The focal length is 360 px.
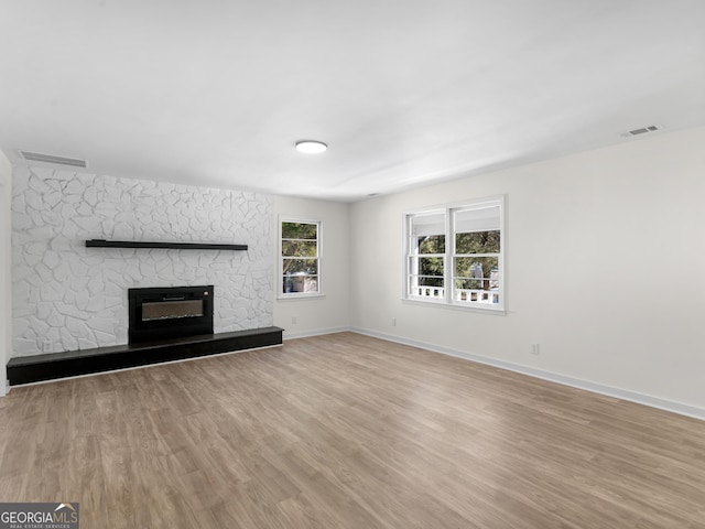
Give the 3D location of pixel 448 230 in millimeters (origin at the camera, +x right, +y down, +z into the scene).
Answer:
(1484, -517, 5527)

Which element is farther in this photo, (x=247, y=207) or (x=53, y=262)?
(x=247, y=207)

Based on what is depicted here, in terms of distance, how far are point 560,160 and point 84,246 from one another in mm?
6217

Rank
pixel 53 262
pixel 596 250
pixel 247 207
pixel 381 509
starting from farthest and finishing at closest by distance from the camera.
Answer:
pixel 247 207
pixel 53 262
pixel 596 250
pixel 381 509

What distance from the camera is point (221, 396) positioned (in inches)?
149

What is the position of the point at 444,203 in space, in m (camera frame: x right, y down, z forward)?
(1.42, -0.94, 5.54)

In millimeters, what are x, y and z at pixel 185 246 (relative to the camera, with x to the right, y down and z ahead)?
(-2548, -277, 5480)

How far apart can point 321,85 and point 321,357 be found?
389cm

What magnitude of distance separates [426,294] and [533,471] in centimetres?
382

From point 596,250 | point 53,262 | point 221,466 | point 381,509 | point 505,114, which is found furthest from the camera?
point 53,262

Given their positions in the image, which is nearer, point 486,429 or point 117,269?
point 486,429

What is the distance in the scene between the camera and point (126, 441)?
9.20 ft

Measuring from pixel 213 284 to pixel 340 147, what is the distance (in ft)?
11.3

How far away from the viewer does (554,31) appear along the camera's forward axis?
189cm

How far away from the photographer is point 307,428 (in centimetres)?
303

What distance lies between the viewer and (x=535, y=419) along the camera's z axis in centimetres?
319

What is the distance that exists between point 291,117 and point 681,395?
171 inches

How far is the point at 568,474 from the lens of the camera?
235 centimetres

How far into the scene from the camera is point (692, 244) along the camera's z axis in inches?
130

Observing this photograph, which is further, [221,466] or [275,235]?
[275,235]

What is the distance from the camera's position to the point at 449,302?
217 inches

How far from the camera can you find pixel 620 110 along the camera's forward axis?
2900mm

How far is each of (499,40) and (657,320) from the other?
319 centimetres
